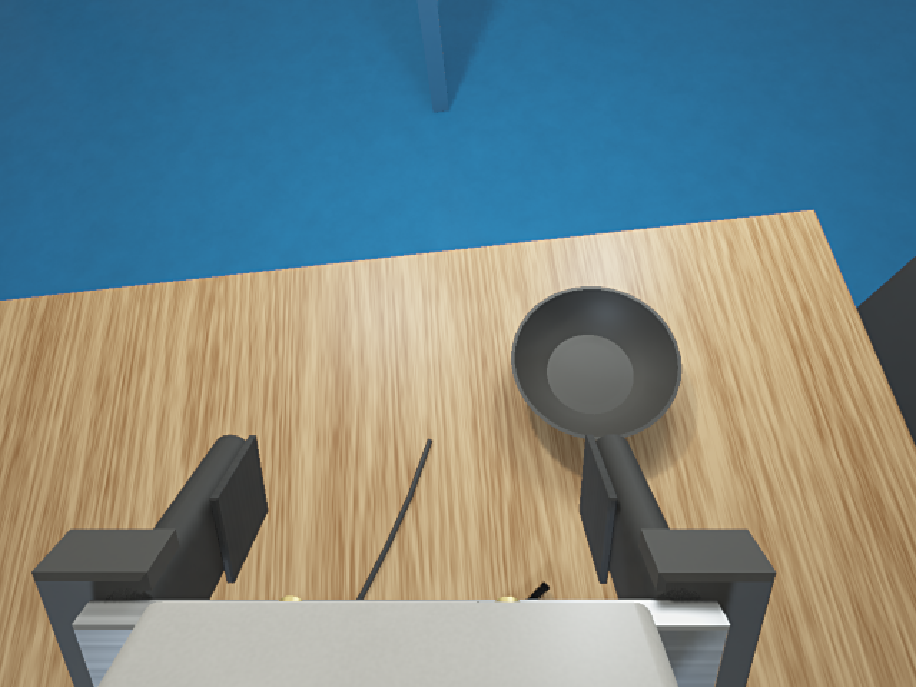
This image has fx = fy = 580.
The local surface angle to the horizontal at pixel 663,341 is 58°.
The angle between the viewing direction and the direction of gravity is 25°.
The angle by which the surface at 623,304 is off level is 58°.
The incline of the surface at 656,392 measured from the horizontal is 51°.
